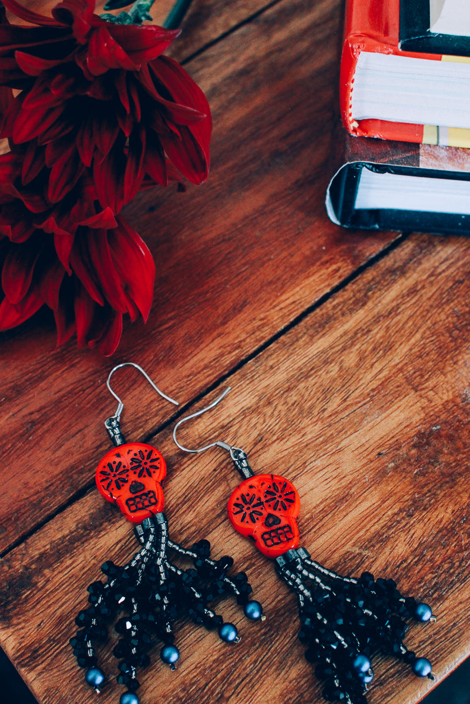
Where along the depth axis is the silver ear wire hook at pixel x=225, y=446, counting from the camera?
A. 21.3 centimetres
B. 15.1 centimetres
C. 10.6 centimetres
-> A
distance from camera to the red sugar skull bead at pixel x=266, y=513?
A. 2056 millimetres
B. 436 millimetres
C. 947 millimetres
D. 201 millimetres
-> D
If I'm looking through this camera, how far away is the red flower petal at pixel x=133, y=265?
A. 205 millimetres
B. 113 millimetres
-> A
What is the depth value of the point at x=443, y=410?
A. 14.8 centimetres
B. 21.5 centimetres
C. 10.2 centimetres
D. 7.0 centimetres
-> B
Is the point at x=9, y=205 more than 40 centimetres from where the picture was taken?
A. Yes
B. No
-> B
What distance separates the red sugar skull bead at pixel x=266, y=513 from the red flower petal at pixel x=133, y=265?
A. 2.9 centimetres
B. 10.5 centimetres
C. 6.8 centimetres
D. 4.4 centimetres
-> C
